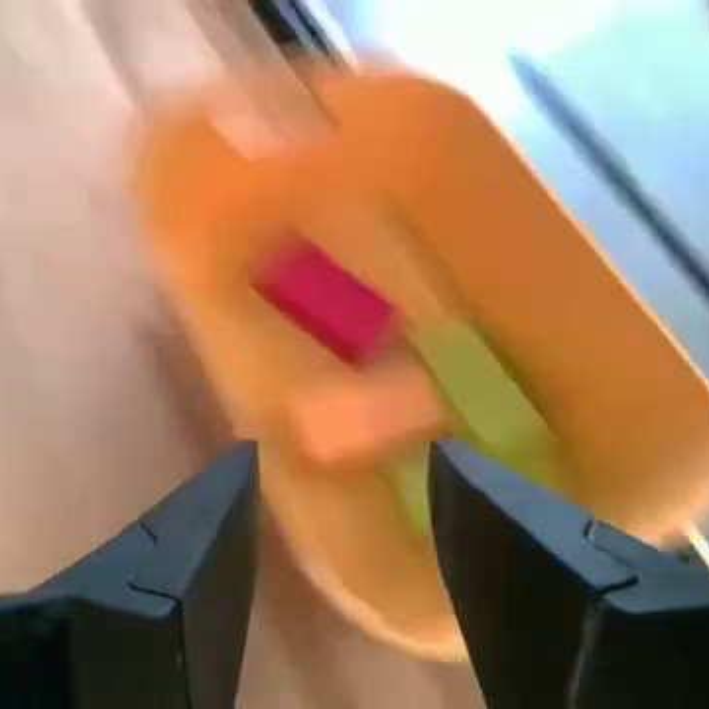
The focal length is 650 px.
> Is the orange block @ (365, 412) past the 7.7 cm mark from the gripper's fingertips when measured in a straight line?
Yes.
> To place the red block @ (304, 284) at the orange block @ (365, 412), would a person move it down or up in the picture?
Down.
